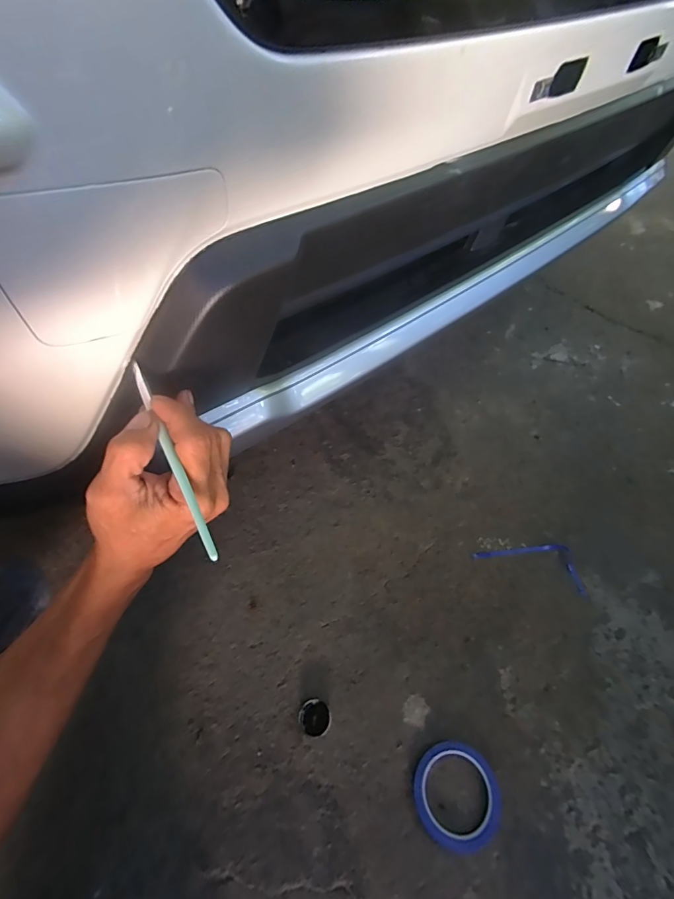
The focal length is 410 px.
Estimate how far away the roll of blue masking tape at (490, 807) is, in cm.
50.0
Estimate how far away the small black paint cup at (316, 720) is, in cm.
53.9
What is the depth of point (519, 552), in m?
0.684
